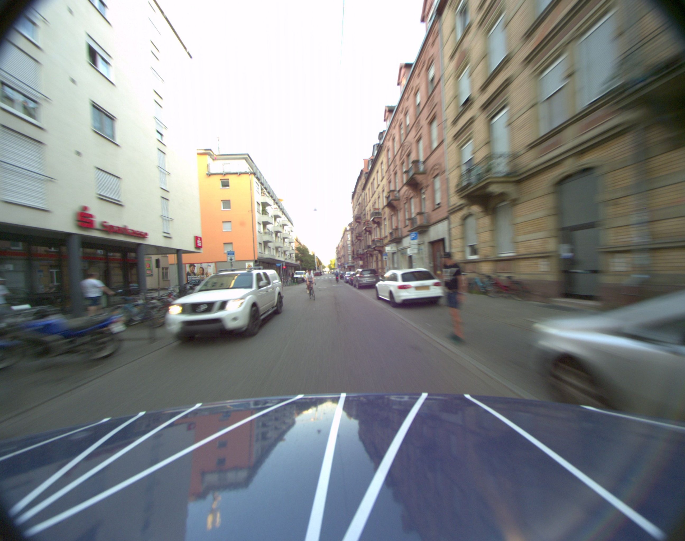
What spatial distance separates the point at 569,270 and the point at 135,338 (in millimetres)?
12935

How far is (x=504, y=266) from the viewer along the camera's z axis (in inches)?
372

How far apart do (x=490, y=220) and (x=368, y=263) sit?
3350cm

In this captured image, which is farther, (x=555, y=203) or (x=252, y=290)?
(x=555, y=203)

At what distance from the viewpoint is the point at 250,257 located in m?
31.0

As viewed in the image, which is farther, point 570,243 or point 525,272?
point 525,272

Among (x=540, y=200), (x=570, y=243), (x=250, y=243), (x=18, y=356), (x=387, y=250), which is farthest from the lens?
(x=250, y=243)

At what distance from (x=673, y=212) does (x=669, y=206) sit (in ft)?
0.48

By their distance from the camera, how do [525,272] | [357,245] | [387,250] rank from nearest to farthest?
[525,272] → [387,250] → [357,245]

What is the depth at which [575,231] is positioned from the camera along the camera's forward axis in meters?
6.83

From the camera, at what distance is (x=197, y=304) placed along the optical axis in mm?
5449

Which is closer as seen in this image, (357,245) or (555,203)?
(555,203)

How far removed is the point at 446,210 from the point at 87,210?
16.6m

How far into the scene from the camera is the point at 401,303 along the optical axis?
8359mm

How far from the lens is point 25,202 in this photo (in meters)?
7.59

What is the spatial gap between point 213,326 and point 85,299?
24.3 feet

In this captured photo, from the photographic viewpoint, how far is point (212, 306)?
5340mm

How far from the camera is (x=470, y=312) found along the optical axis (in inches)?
304

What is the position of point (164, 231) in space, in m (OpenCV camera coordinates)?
(-10.44, -2.44, 13.98)

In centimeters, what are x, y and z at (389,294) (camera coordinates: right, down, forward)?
(179, 81, 937)

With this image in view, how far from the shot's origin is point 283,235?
49935mm

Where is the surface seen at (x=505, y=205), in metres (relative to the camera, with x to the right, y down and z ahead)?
(6.35, -2.66, 9.43)

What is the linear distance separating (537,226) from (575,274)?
1.88 m
